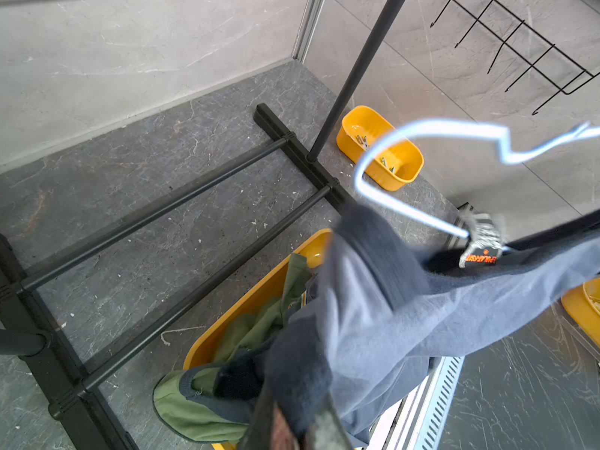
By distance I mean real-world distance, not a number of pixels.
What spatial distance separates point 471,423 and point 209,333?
52.6 centimetres

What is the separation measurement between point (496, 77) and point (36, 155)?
3.247 feet

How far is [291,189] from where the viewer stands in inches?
23.56

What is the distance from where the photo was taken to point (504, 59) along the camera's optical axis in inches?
22.69

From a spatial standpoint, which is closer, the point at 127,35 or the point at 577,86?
the point at 127,35

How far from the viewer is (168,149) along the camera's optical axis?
536mm

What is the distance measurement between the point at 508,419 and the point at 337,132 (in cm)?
73.2

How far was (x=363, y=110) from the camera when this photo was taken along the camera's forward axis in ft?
2.46

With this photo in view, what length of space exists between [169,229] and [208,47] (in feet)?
1.38

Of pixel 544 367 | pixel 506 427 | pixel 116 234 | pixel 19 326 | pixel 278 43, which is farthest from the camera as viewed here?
pixel 278 43

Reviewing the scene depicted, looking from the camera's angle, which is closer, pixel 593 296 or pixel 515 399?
pixel 515 399

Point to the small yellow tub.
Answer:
(380,147)

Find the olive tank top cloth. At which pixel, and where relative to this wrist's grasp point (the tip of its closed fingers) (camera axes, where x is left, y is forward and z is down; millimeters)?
(249, 332), offset (74, 279, 100)

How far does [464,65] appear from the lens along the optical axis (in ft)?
2.06

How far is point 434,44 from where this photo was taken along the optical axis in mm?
642

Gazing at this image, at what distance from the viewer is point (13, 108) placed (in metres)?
0.39

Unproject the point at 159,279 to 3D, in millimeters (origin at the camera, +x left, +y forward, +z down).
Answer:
(238, 428, 86)

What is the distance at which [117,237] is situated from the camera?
1.375ft

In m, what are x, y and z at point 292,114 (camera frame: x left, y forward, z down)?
(0.022, 0.714, -0.299)
